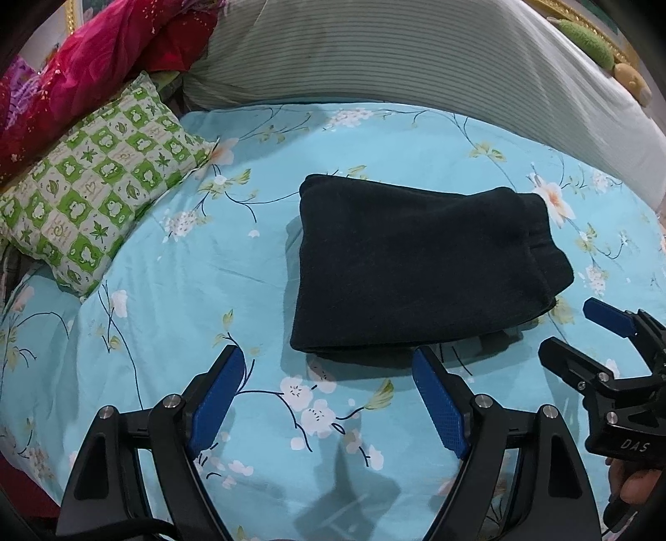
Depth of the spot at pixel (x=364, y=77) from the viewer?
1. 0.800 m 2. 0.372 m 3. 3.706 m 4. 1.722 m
2
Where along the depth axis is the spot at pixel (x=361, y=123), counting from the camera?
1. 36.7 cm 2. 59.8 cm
1
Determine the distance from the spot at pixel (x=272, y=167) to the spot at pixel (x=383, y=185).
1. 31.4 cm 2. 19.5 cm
2
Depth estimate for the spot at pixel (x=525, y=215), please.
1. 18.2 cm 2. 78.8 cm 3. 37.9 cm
1
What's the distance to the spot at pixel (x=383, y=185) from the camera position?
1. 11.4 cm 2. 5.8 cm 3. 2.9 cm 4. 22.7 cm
4
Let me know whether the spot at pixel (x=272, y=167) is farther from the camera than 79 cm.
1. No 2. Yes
1
